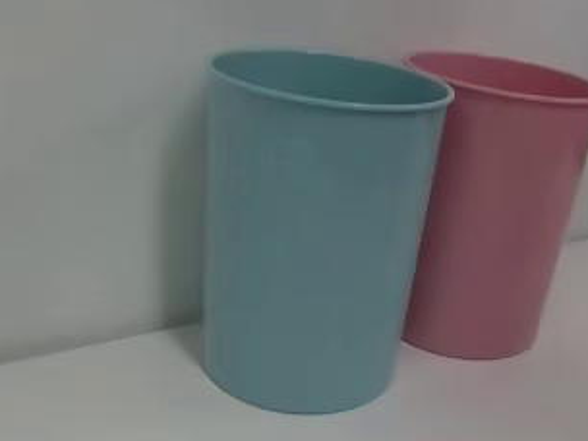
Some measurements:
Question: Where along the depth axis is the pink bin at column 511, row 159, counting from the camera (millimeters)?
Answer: 552 millimetres.

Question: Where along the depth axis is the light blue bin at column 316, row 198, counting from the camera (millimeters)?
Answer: 457 millimetres.

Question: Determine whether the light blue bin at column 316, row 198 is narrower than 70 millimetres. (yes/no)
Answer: no

